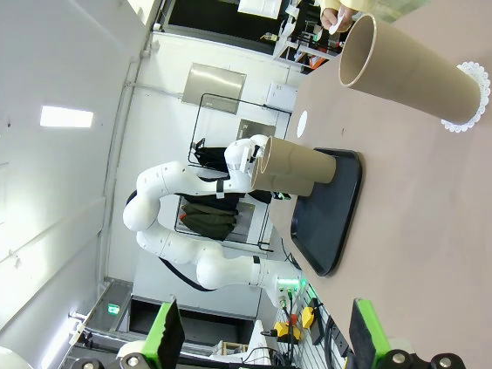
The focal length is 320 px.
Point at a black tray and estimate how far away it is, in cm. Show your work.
Position in the image: (321, 220)
Edges: (308, 261), (343, 150)
Size in pixels = sqrt((343 - 308)**2 + (261 - 150)**2) = 116 px
Real size ~ 26.5 cm
Distance from the camera = focal length * real size / size in pixels = 320 * 26.5 / 116 = 73.1 cm
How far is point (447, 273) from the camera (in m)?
0.31
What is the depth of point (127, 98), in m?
3.80
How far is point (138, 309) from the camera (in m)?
4.60
